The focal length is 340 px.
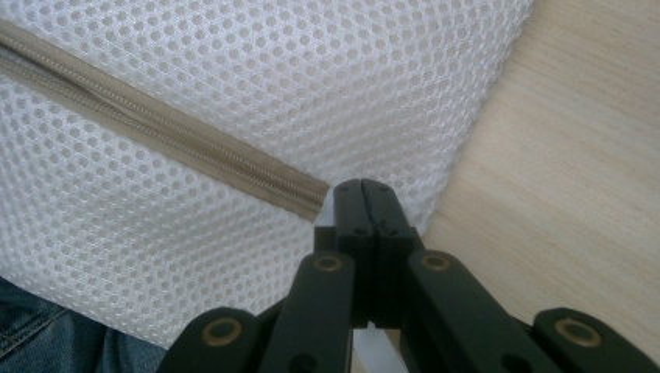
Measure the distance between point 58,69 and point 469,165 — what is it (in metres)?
0.127

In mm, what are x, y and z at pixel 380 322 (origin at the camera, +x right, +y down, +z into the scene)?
(11, 29, 73)

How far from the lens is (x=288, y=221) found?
0.331 ft

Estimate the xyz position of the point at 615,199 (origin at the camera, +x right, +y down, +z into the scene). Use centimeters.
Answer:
(8.2, 0.4, 9.6)

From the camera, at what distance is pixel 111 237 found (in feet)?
0.340

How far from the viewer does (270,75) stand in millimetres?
111

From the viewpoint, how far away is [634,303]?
94 mm

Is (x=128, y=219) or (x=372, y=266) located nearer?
(x=372, y=266)

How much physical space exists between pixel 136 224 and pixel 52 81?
4.9 cm

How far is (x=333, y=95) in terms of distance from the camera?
0.315 ft

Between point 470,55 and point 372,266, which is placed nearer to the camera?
point 372,266

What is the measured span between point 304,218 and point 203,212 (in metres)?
0.030

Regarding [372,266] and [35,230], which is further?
[35,230]

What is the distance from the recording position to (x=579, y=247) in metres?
0.097

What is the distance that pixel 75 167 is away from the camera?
3.91 inches

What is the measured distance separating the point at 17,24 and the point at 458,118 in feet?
0.463

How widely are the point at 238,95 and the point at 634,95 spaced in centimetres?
11.9

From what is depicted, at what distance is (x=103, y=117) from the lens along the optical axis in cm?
10.0

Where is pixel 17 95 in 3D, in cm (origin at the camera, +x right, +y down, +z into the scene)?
(-9.5, -2.8, 10.2)

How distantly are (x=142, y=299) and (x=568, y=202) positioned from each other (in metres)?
0.131

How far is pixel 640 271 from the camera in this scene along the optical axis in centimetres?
9.4
